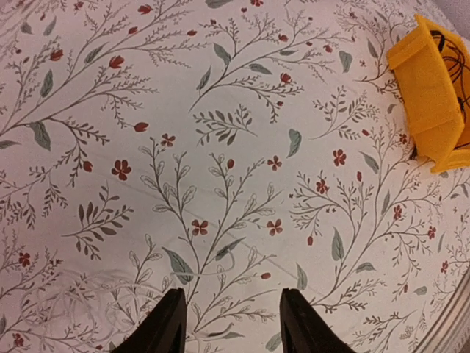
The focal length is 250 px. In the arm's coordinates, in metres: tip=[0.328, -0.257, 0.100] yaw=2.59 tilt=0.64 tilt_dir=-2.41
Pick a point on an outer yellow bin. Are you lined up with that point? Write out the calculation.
Outer yellow bin: at (438, 129)
Going straight down, the gripper lands at: (207, 258)
Gap right in the picture ≈ 0.235 m
Gap up in the picture ≈ 0.115 m
Picture right, in the arm's axes = (cos(yaw), sin(yaw)) = (cos(2.59), sin(2.59)) = (-0.852, 0.524)
Picture up, in the arm's axes = (-sin(yaw), cos(yaw)) = (-0.524, -0.852)
Move = gap right × picture right + gap up × picture up = 0.235 × (-0.852, 0.524) + 0.115 × (-0.524, -0.852) = (-0.260, 0.025) m
Goal = tip + move = (0.328, -0.257) + (-0.260, 0.025) = (0.068, -0.232) m
Length of the move = √((-0.260)² + 0.025²) = 0.261 m
Lined up (within 0.02 m)? 0.261 ≥ 0.02, so no
